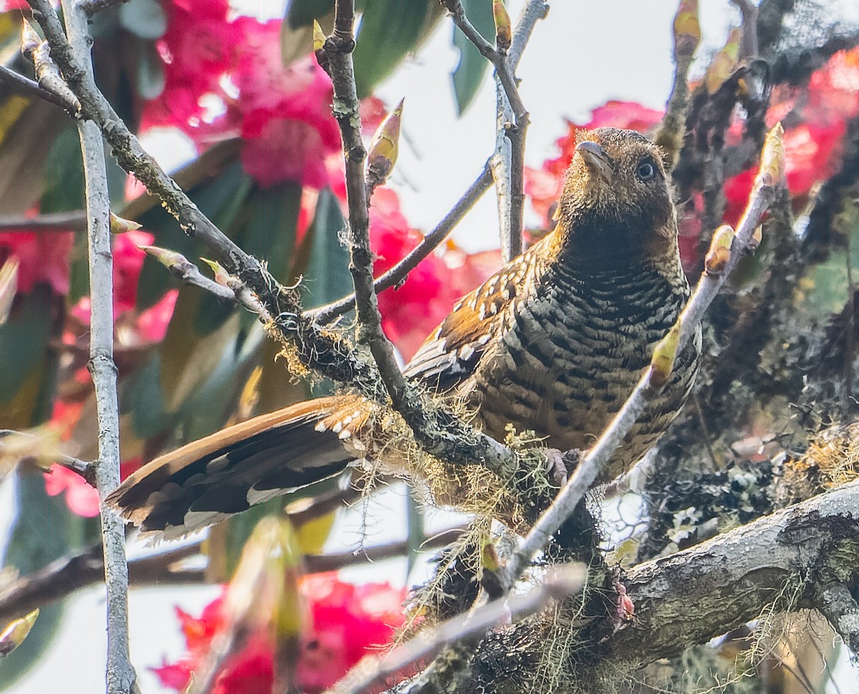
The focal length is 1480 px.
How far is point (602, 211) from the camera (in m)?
0.736
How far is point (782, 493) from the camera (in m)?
0.729
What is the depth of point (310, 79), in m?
0.718
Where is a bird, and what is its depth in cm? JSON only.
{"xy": [485, 355], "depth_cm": 70.9}
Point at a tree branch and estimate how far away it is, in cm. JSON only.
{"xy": [415, 252], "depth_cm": 64.3}
